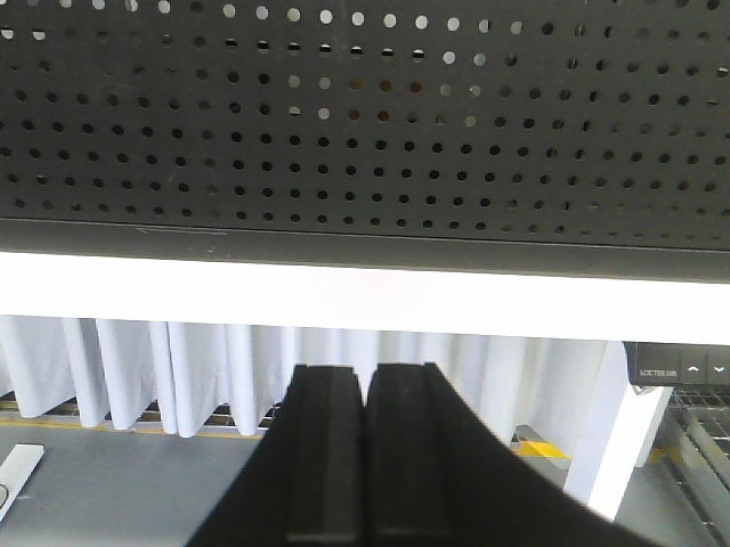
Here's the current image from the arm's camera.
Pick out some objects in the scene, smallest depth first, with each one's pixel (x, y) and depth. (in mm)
1. perforated dark metal panel: [573, 122], 309 mm
2. white metal post: [619, 421], 727 mm
3. white pleated curtain: [118, 367], 1240 mm

